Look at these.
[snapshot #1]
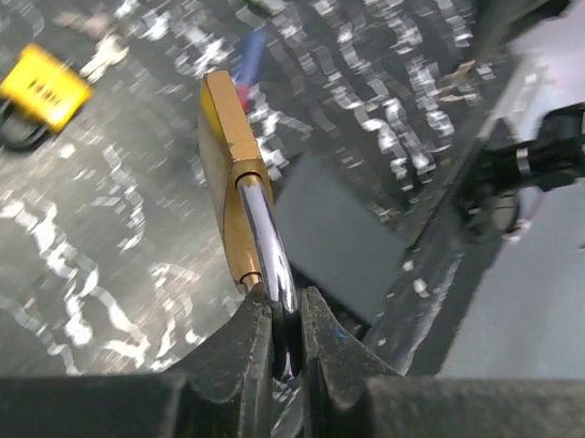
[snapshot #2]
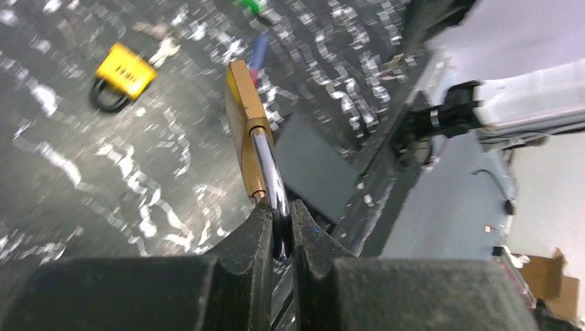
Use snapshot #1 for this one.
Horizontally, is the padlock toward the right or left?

Left.

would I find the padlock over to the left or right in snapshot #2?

Left.

